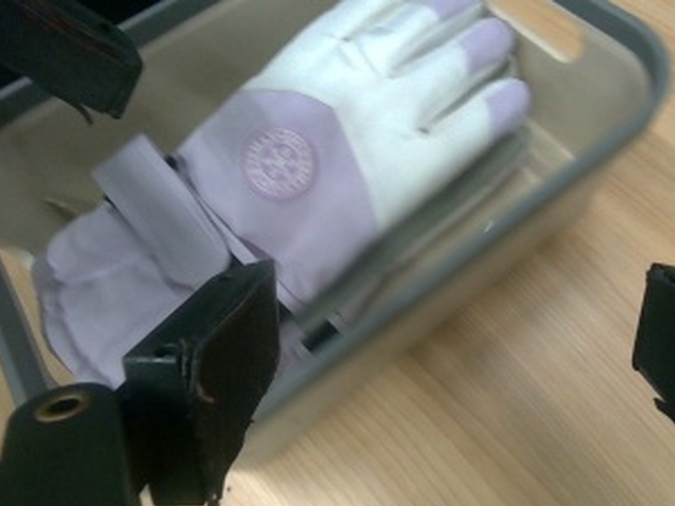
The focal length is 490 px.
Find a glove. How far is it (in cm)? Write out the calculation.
Location: (374, 109)
Opposite edges: (48, 337), (508, 29)
Span in the image = √((508 - 48)² + (337 - 29)²) = 554 px
Physical span ≈ 23.9 cm
Depth = focal length × physical span / span in the image = 490 × 23.9 / 554 = 21.1 cm
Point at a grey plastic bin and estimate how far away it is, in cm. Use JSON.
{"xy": [21, 154], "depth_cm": 22.7}
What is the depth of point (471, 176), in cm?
25.1
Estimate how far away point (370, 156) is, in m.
0.208
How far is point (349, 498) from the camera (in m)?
0.217
